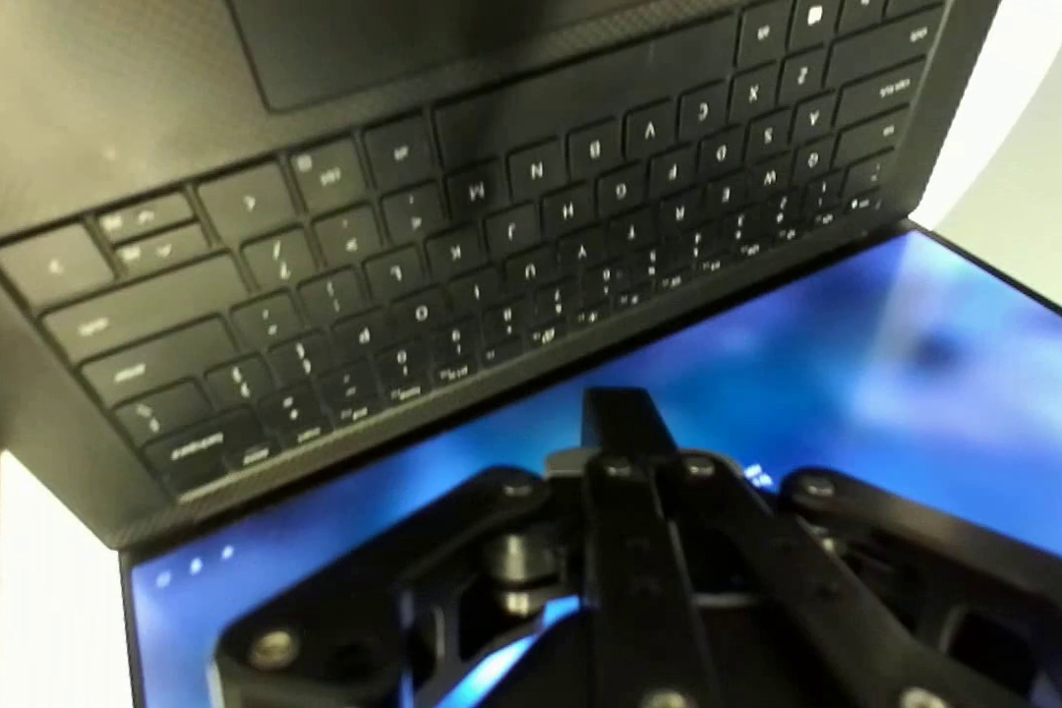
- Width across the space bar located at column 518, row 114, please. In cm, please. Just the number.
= 1.7
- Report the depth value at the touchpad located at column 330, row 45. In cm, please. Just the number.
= 16.1
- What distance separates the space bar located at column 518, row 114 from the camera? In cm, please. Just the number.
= 19.3
